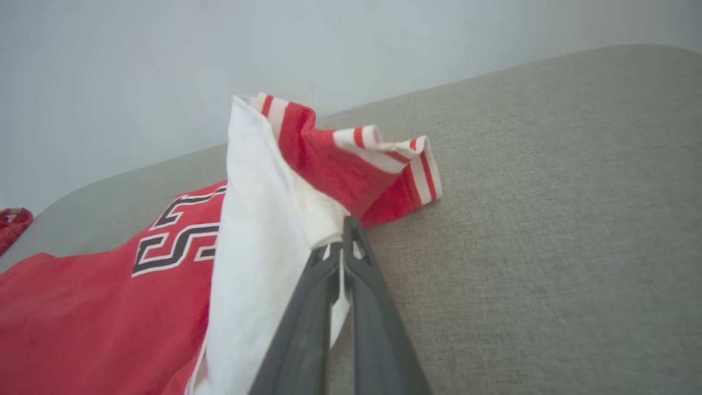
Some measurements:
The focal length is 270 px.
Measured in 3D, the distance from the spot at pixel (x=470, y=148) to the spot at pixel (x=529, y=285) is 122 mm.
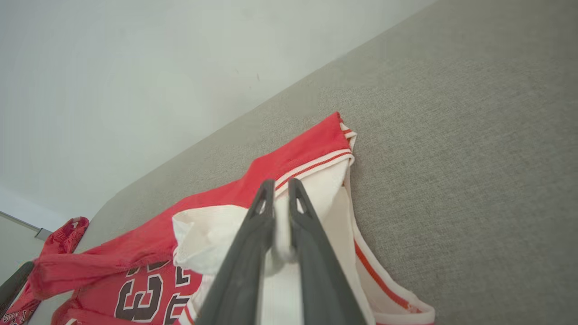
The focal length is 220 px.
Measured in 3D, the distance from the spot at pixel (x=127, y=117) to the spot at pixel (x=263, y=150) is 562 mm.
